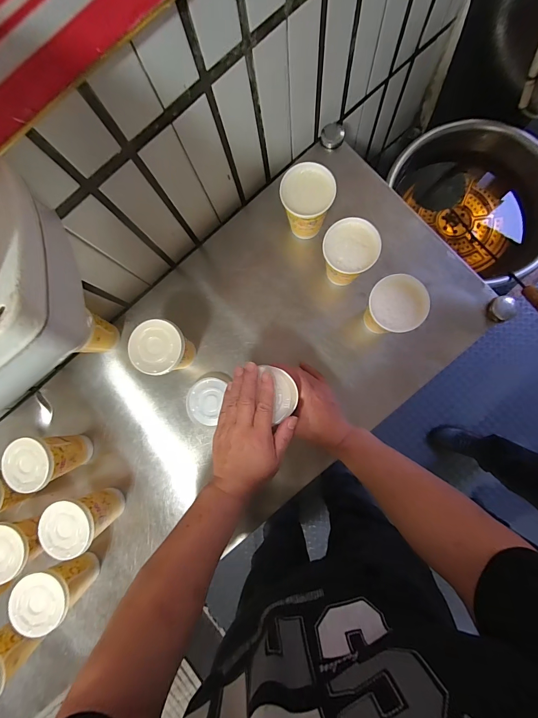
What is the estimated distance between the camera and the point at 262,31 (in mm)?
357

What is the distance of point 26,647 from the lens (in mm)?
469

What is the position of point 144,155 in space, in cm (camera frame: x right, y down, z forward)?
(-14.7, -24.0, 37.9)

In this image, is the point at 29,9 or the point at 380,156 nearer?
the point at 29,9

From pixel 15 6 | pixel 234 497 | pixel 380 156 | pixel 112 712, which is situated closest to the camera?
pixel 15 6

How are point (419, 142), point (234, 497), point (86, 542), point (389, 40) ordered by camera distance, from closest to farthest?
point (234, 497)
point (86, 542)
point (389, 40)
point (419, 142)

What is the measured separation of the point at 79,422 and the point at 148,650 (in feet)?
1.266

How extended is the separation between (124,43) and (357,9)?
33.9 centimetres

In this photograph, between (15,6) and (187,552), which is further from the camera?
(187,552)

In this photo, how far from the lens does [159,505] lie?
1.762 feet

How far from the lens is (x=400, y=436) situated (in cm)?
121.0

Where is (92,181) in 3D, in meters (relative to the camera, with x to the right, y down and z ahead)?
(-0.198, -0.200, 0.361)

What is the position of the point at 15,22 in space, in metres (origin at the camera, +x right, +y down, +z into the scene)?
(-0.176, -0.233, 0.222)

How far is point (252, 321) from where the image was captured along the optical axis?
0.556m

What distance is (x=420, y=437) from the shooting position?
1216mm

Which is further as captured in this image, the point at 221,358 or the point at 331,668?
the point at 221,358

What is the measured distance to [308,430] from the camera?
44.8cm

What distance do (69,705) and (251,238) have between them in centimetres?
60.5

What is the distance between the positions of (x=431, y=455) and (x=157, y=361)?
113.5 centimetres

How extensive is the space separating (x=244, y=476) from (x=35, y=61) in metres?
0.426

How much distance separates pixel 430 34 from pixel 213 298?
610 millimetres

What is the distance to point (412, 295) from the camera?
0.430 m

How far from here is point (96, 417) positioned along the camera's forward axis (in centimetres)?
56.3
